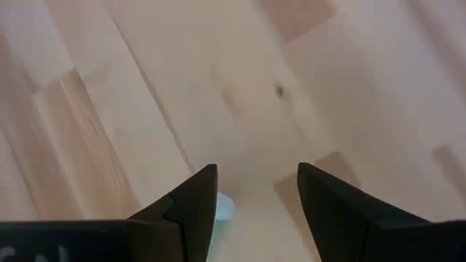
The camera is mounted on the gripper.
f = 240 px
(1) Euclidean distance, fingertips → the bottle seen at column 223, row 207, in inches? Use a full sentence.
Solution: The distance from the fingertips to the bottle seen at column 223, row 207 is 2 inches.
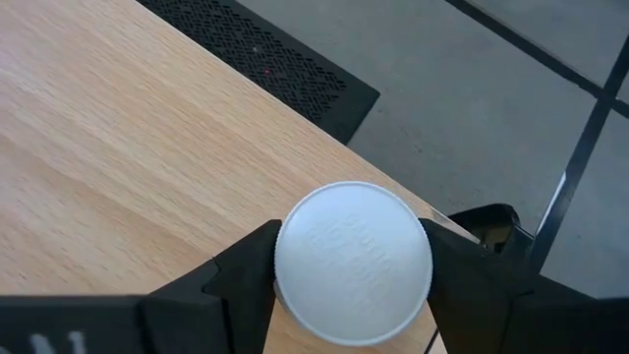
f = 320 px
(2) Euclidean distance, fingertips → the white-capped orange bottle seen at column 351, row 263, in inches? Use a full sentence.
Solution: The distance from the fingertips to the white-capped orange bottle seen at column 351, row 263 is 1 inch.
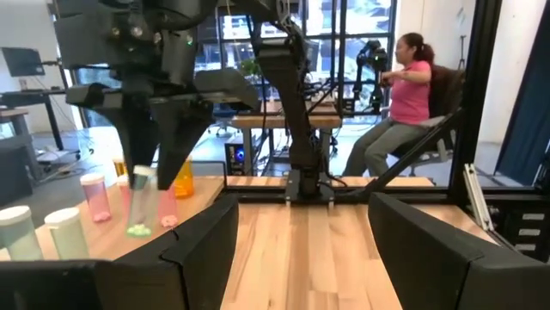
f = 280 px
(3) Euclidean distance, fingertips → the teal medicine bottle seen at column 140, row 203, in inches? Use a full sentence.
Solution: The distance from the fingertips to the teal medicine bottle seen at column 140, row 203 is 8 inches.
